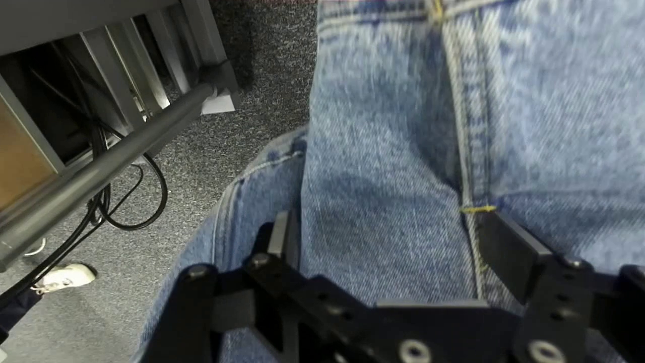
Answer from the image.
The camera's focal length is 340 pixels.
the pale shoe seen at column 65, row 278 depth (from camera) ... 62.3 inches.
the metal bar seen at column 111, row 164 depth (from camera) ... 19.9 inches.
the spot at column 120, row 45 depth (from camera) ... 30.2 inches.
